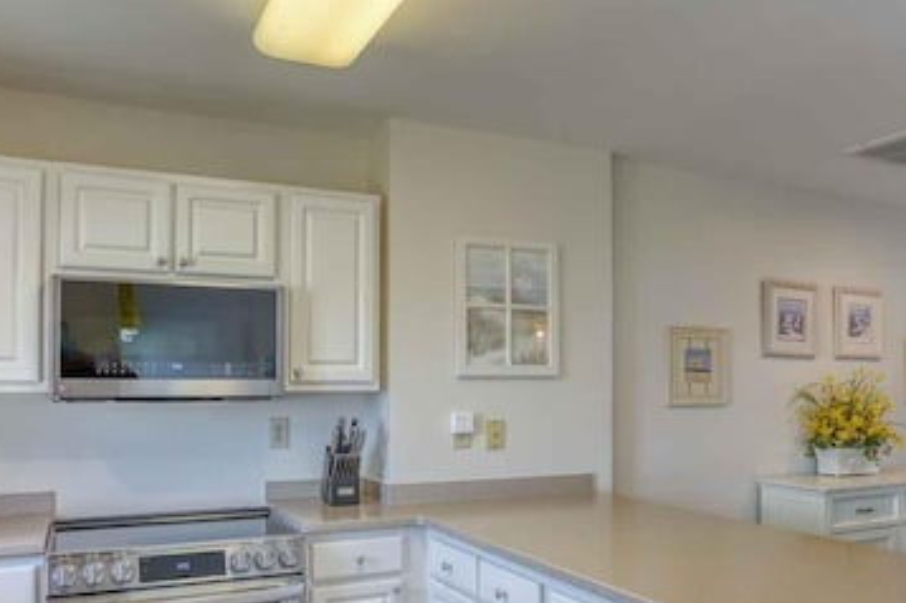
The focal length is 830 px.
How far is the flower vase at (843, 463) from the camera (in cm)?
441.4
